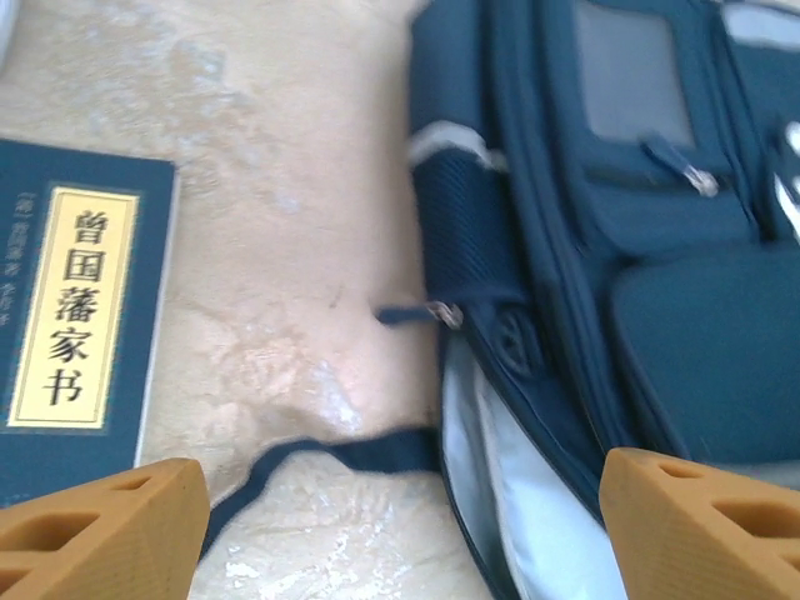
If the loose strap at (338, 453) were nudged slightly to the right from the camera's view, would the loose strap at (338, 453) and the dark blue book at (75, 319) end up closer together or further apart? further apart
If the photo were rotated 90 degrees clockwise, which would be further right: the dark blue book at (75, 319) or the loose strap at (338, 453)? the dark blue book
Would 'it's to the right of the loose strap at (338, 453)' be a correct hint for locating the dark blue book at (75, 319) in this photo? no
